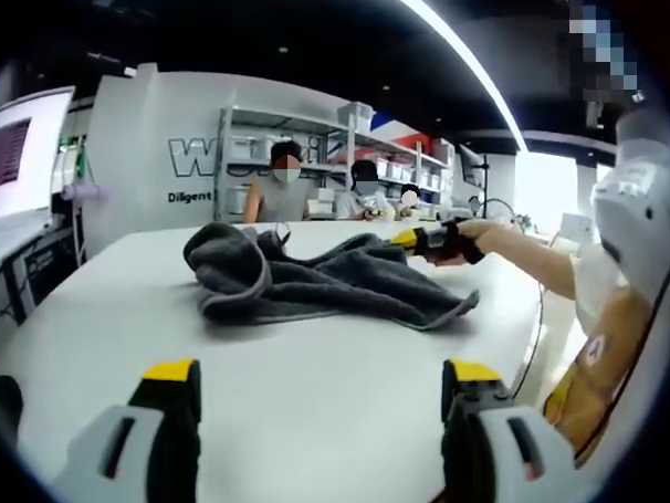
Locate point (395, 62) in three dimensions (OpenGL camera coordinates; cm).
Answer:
(85.8, 267.1, -240.4)

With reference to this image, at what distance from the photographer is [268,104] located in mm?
2429

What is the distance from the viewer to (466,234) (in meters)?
0.370

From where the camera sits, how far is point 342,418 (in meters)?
0.134

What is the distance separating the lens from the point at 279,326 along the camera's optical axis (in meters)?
0.256

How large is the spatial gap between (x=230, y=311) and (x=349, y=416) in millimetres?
180

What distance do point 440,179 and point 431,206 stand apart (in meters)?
0.664

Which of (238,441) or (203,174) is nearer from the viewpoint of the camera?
(238,441)

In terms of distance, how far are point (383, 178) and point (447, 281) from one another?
125.56 inches

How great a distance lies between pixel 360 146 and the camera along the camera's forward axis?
3.379 metres

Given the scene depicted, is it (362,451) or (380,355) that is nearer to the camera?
(362,451)

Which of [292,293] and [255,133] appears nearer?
[292,293]

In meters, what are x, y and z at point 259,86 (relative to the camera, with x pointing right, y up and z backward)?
(-0.950, 2.099, -2.308)

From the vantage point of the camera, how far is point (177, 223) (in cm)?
206.0

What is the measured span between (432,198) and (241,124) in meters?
3.838

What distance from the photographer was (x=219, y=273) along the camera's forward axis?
0.829 ft

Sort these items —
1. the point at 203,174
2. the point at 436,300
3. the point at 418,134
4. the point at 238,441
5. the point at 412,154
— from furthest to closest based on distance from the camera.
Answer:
the point at 418,134, the point at 412,154, the point at 203,174, the point at 436,300, the point at 238,441

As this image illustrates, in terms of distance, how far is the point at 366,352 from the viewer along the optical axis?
8.58 inches

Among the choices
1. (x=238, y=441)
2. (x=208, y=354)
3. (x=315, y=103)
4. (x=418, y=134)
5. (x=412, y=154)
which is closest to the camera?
(x=238, y=441)

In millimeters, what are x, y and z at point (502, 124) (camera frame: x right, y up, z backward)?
(3658, 2793, -3530)

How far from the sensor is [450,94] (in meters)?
3.029

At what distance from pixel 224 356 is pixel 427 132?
5.418 metres

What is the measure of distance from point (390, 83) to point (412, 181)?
1773 mm
